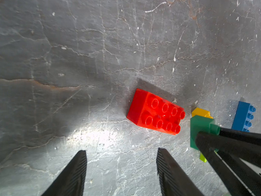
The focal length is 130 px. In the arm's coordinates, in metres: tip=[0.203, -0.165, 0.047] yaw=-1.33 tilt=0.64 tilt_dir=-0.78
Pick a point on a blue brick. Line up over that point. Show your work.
Blue brick: pixel (242, 116)
Spot straight below the gripper: (100, 135)
Gap right in the image ≈ 0.322 m
Gap up in the image ≈ -0.045 m (as if seen from straight overhead; perspective puts the point's pixel above the landing spot)
Image right, in the arm's axes = (cos(yaw), sin(yaw)) = (cos(-1.33), sin(-1.33)) = (0.238, -0.971)
Image up, in the arm's axes = (-sin(yaw), cos(yaw)) = (0.971, 0.238)
Move = gap right × image right + gap up × image up = 0.322 × (0.238, -0.971) + (-0.045) × (0.971, 0.238) = (0.033, -0.323) m
Target = tip + move = (0.203, -0.165) + (0.033, -0.323) = (0.236, -0.488) m
Distance to move = √(0.033² + (-0.323)²) = 0.325 m
Already lined up (within 0.02 m)? 0.325 ≥ 0.02, so no
